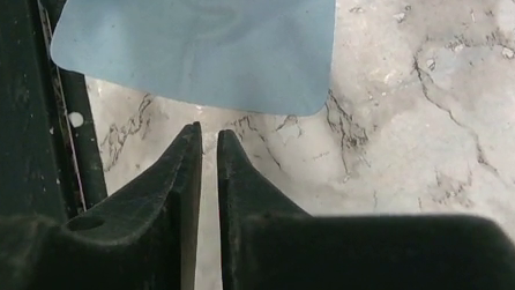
distance from fingertips to the light-blue cloth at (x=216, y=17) in meters?
=> 0.082
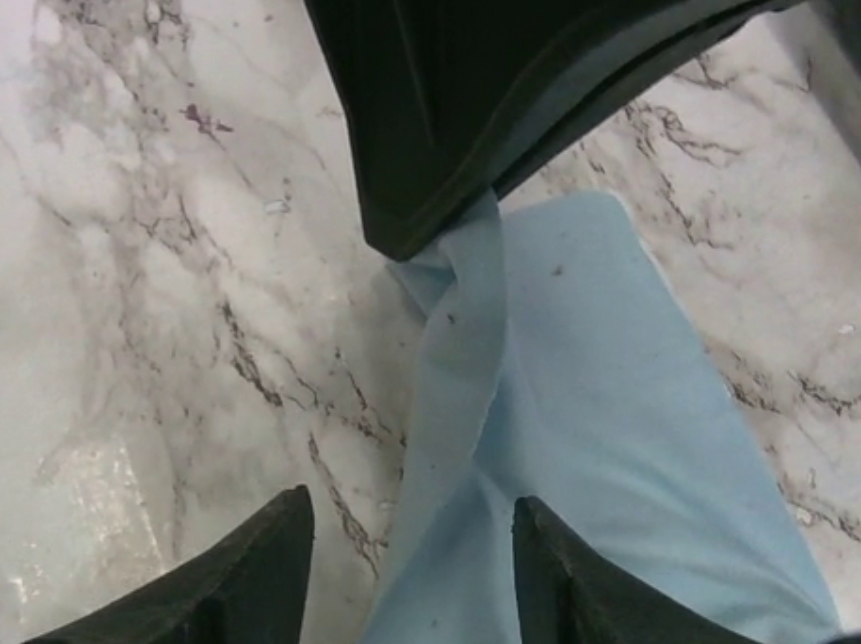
distance from fingertips to the light-blue cloth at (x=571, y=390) in meters?
=> 0.059
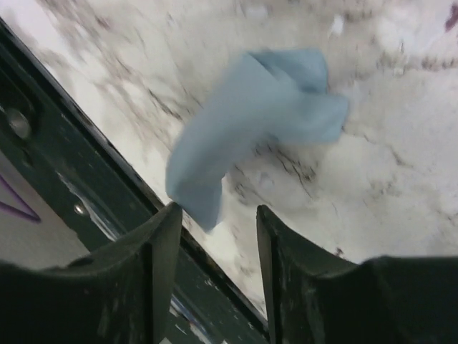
distance from fingertips to the light-blue cloth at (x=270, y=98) in meters?
=> 0.064
